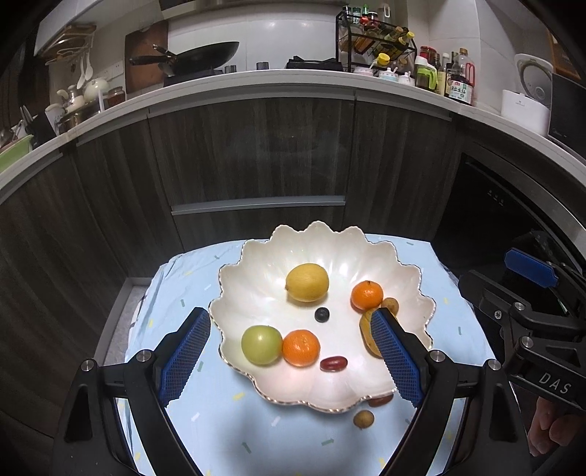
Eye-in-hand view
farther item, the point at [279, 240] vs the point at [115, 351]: The point at [115, 351]
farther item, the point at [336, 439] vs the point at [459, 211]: The point at [459, 211]
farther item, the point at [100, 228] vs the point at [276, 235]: The point at [100, 228]
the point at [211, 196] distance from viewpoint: 26.0 inches
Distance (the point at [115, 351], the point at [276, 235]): 35.5 inches
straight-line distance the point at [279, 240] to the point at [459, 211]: 25.9 inches
